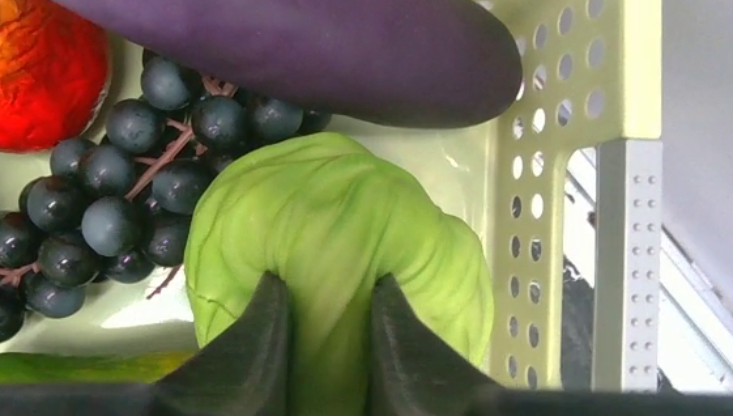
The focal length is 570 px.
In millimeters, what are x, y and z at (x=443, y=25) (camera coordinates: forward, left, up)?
(174, -23, 56)

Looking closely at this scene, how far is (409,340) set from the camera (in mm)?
97

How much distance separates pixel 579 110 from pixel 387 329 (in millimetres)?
108

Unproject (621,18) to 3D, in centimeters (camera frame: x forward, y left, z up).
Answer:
(15.7, -6.9, 5.1)

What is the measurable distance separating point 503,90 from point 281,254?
10.8 centimetres

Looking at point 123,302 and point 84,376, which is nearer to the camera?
point 84,376

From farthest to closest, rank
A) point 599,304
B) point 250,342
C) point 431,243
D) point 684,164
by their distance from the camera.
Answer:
point 684,164 → point 599,304 → point 431,243 → point 250,342

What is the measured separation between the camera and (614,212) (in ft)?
0.519

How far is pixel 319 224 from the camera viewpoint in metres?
0.126

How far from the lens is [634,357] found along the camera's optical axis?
0.155m

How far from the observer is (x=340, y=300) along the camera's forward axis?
121mm

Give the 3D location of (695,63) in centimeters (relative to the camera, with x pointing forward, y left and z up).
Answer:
(23.4, -13.3, 5.8)

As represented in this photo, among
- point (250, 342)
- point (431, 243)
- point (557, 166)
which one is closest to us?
point (250, 342)

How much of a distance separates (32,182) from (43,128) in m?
0.021

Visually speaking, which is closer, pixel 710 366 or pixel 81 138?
pixel 81 138

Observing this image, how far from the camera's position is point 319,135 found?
0.152 metres

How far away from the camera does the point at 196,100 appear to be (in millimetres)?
189

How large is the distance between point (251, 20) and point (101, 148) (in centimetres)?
7.7

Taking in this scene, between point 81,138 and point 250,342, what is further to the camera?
point 81,138

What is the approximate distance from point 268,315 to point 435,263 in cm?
4.8

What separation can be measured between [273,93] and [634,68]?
10.2 cm

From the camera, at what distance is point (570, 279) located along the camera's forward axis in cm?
24.0

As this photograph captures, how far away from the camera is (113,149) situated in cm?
18.5
